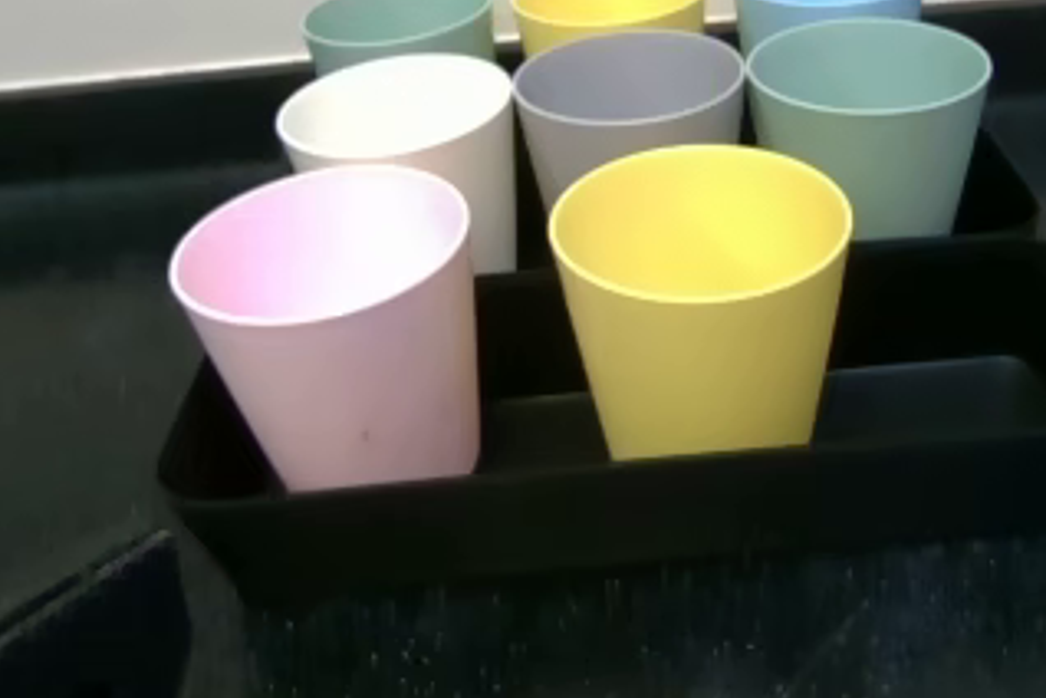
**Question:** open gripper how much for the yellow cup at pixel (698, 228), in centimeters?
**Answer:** 7.3 cm

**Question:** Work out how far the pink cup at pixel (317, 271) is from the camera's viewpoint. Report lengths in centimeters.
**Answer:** 32.6 cm

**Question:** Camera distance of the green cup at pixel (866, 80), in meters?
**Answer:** 0.411 m

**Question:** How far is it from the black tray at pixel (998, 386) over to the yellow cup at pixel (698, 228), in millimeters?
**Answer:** 120 mm

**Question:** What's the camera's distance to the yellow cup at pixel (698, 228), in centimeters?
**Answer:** 33.4 cm

